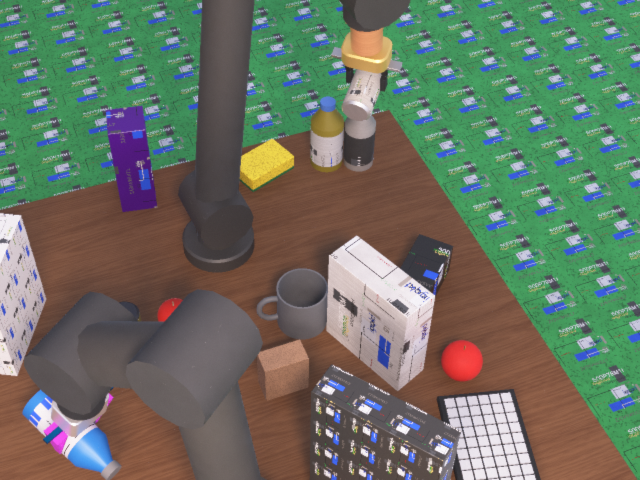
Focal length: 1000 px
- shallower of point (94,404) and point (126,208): point (94,404)
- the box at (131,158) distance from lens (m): 1.8
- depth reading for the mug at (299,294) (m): 1.8
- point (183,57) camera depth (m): 3.6
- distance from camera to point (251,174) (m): 2.0
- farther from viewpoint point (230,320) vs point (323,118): point (323,118)
